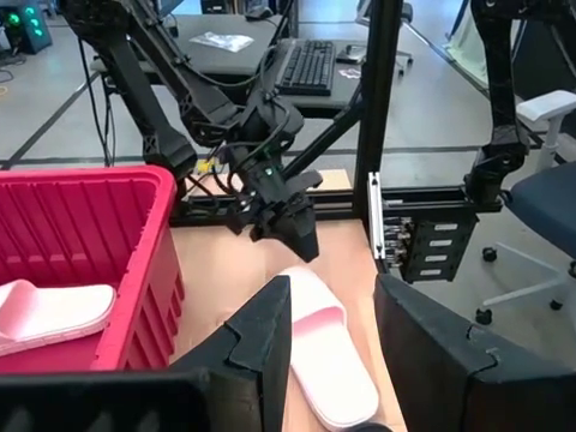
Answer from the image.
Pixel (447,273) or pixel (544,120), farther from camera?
pixel (544,120)
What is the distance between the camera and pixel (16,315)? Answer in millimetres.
526 millimeters
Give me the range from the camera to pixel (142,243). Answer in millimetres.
405 millimeters
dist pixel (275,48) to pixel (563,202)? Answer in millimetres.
1090 millimeters
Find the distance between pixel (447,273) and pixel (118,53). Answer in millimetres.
755 millimeters
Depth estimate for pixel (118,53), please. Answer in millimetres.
592 millimeters
